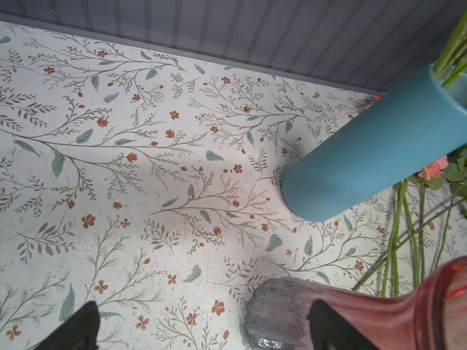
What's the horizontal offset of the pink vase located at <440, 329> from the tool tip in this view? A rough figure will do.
right: 10 centimeters
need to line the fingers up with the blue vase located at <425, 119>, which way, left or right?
right
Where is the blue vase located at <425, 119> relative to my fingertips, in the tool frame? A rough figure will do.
right: 19 centimeters, up: 6 centimeters, forward: 13 centimeters
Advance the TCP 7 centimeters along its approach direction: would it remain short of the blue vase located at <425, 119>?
yes
